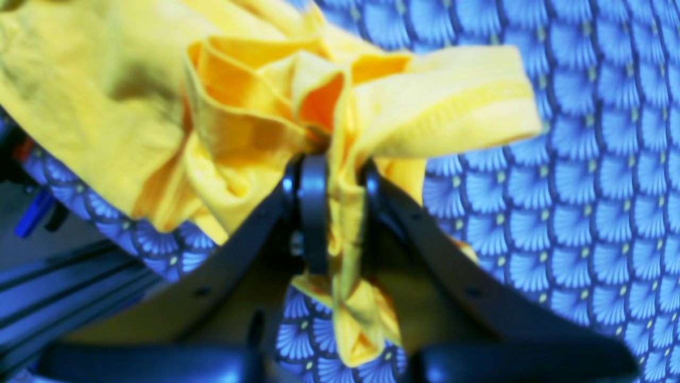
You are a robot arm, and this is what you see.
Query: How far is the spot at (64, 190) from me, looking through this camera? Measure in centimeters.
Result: 18.9 centimeters.
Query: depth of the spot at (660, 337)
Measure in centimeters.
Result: Around 19.8 centimeters.
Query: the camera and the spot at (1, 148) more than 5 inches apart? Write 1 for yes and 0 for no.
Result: 1
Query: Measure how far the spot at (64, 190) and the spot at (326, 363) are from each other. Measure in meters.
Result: 0.210 meters or so.
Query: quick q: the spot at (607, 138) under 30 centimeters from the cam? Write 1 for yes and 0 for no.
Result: 1
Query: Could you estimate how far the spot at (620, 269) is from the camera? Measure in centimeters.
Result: Maybe 19.3 centimeters.
